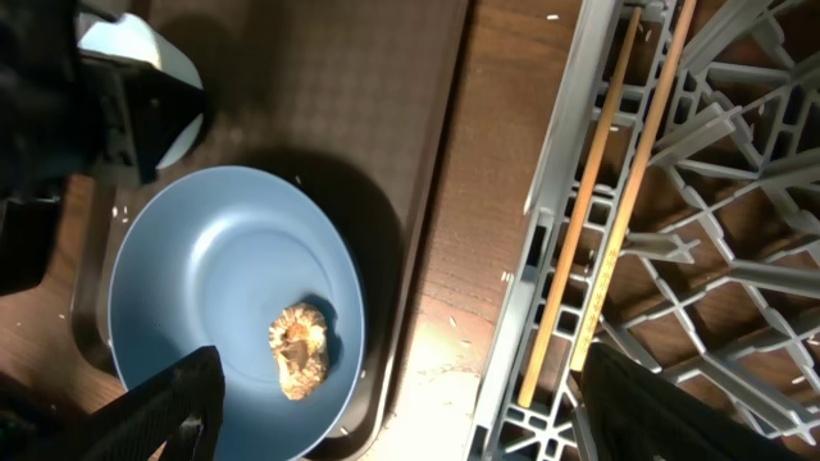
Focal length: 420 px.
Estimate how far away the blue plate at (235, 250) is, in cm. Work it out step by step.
Physical size ≈ 19.2 cm
Edges: (132, 226), (350, 396)
Size in pixels = sqrt((350 - 132)^2 + (396 - 226)^2) = 276 px
Depth = focal length * physical size / size in pixels = 420 * 19.2 / 276 = 29.2 cm
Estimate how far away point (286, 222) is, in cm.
30.6
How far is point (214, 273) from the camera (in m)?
0.326
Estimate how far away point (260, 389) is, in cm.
31.2
